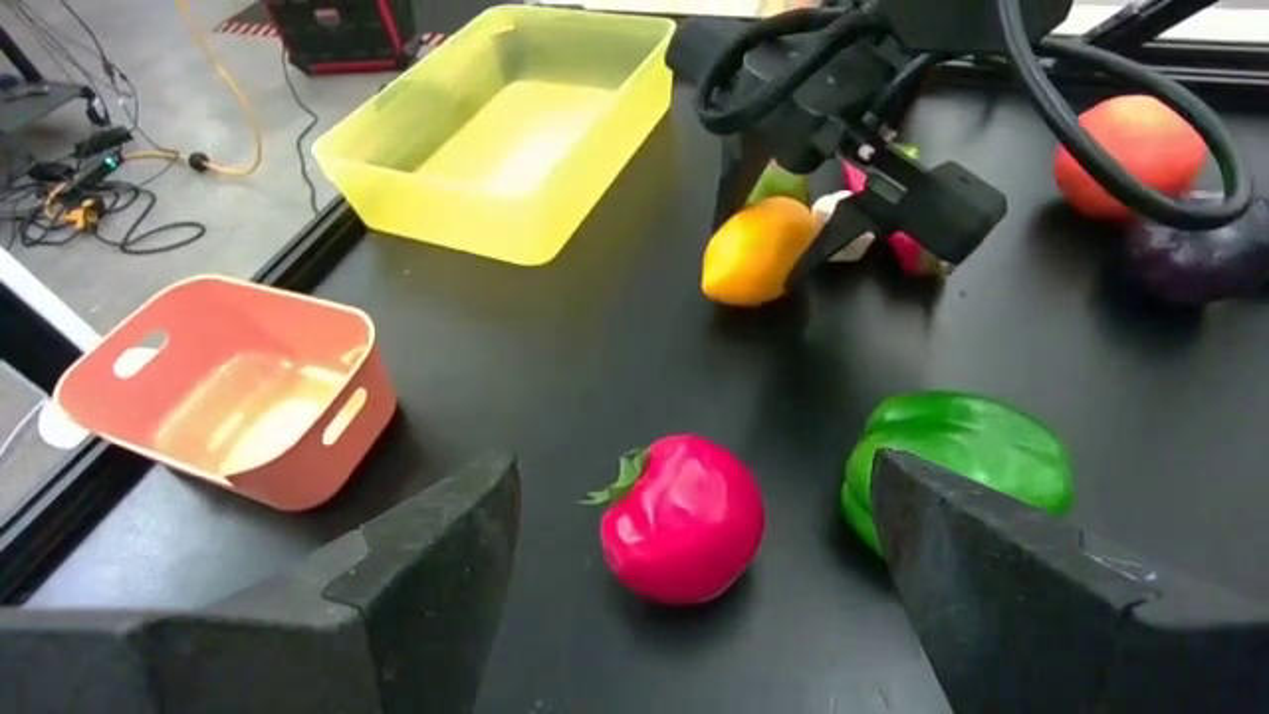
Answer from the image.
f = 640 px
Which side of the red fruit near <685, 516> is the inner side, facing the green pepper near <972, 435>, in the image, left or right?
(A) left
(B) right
(B)
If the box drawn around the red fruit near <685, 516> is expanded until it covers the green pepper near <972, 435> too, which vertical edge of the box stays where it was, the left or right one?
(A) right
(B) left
(B)
